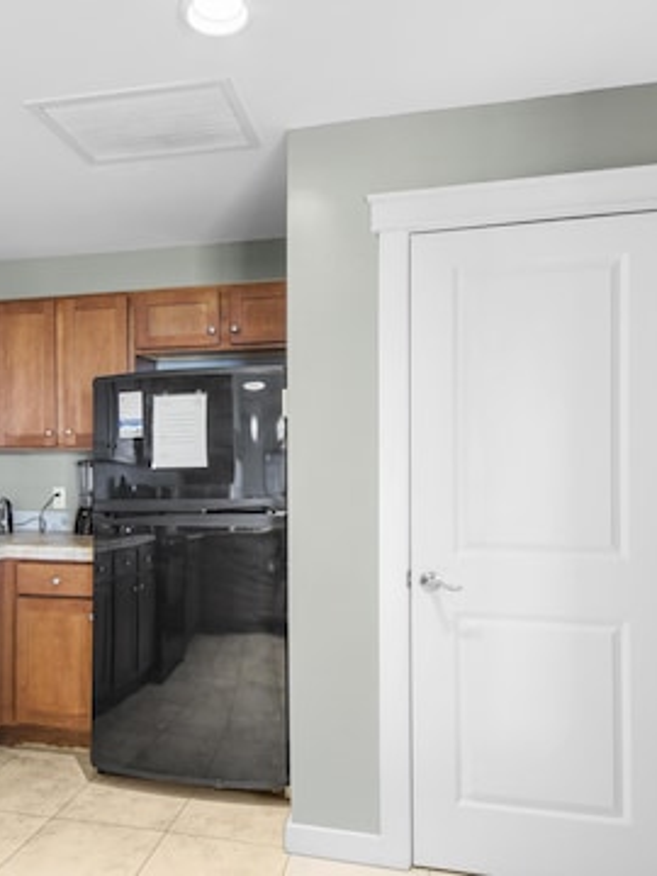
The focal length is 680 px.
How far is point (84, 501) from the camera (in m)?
3.55
